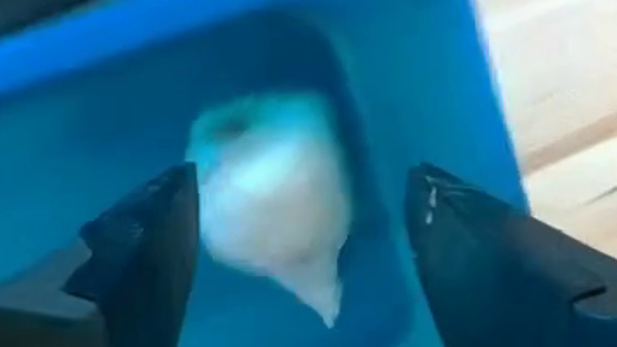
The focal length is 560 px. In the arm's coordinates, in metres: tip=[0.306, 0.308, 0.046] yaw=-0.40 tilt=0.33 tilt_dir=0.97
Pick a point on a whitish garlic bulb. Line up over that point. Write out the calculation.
Whitish garlic bulb: at (272, 213)
Going straight down, the gripper lands at: (289, 166)
Gap right in the image: about -0.005 m
Gap up in the image: about -0.012 m
Image right, in the arm's axes = (cos(yaw), sin(yaw)) = (cos(-0.40), sin(-0.40)) = (0.921, -0.389)
Image up, in the arm's axes = (-sin(yaw), cos(yaw)) = (0.389, 0.921)
Move = gap right * image right + gap up * image up = -0.005 * (0.921, -0.389) + (-0.012) * (0.389, 0.921) = (-0.009, -0.009) m
New position = tip + move = (0.306, 0.308) + (-0.009, -0.009) = (0.297, 0.299) m
Length of the move = sqrt((-0.009)^2 + (-0.009)^2) = 0.013 m
Lined up already (within 0.02 m)? 0.013 < 0.02, so yes
